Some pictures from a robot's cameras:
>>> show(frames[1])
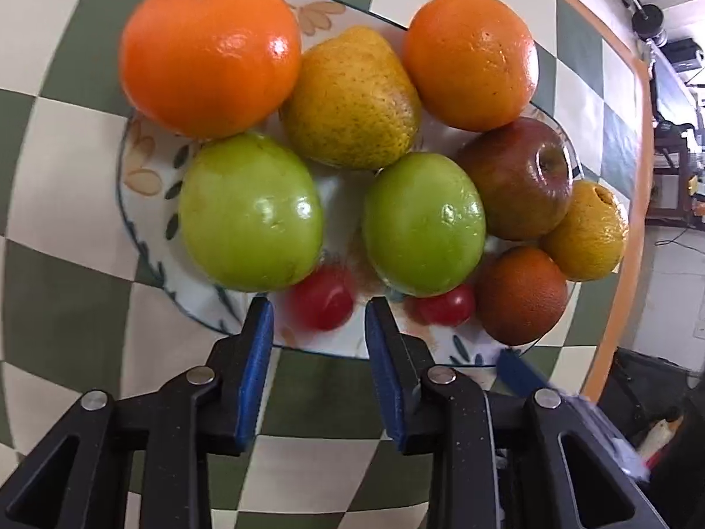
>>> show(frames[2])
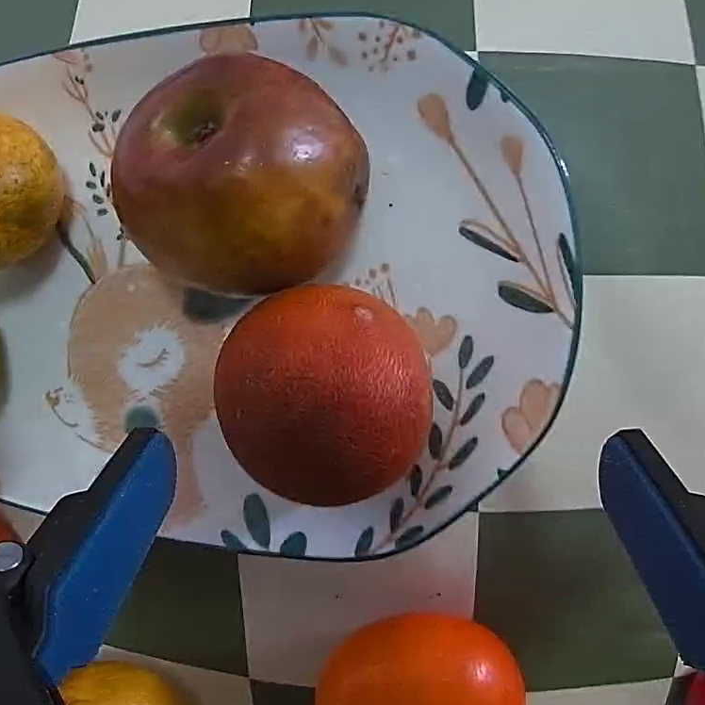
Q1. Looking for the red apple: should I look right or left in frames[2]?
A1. Left

